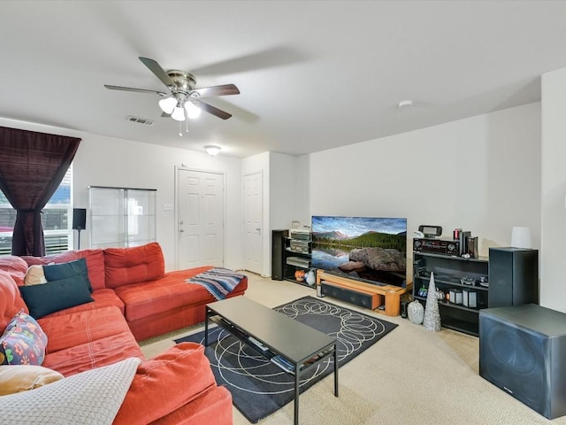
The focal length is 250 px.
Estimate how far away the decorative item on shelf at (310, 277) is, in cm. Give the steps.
Edges: (310, 269), (312, 286)
True span ≈ 30.9 cm
Span in the image = √((312 - 310)² + (286 - 269)²) = 17 px
Depth = focal length × true span / span in the image = 250 × 30.9 / 17 = 454.4 cm
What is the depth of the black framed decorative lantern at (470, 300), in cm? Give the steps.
Edges: (469, 290), (469, 307)
True span ≈ 19.3 cm
Span in the image = 307 - 290 = 17 px
Depth = focal length × true span / span in the image = 250 × 19.3 / 17 = 283.8 cm
